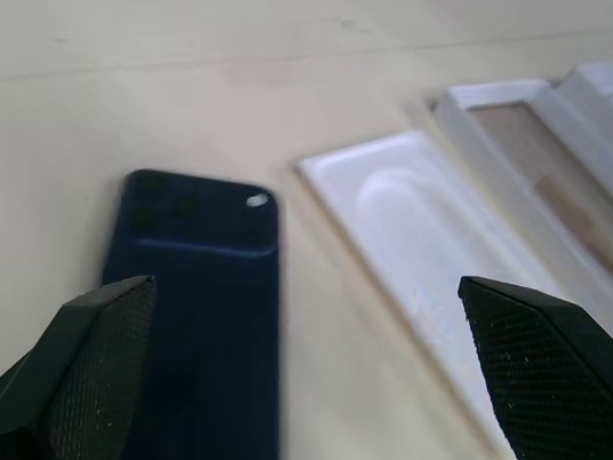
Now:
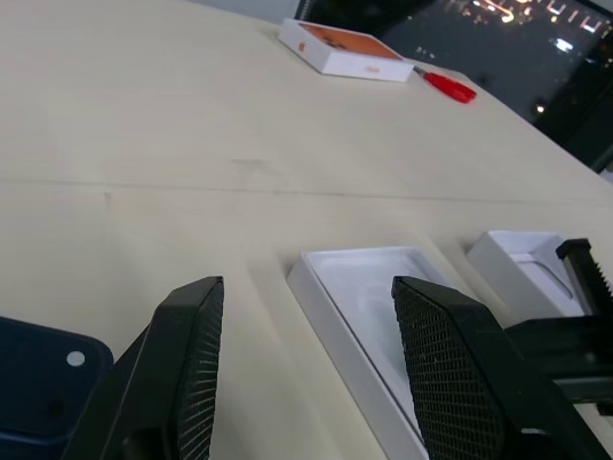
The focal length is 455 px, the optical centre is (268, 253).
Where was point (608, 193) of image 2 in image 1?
out of view
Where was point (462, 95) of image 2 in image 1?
out of view
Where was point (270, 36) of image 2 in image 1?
out of view
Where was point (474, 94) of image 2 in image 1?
out of view
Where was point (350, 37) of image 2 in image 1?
out of view
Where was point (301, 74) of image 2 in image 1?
out of view
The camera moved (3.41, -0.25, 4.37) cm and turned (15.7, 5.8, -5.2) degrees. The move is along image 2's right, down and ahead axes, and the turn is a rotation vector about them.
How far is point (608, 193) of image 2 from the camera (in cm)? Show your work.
In image 1: out of view, so can't triangulate
Depth ≈ 59.7 cm
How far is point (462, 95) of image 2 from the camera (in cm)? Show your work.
In image 1: out of view, so can't triangulate
Depth ≈ 67.3 cm
